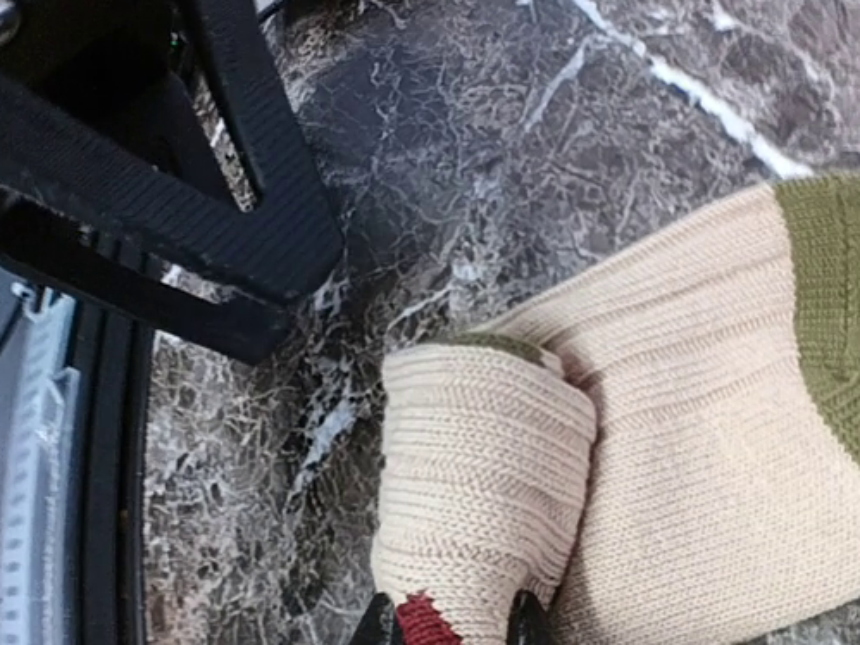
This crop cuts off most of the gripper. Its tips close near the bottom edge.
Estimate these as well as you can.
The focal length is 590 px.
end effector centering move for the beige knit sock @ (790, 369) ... right: 5.8 cm and up: 4.0 cm
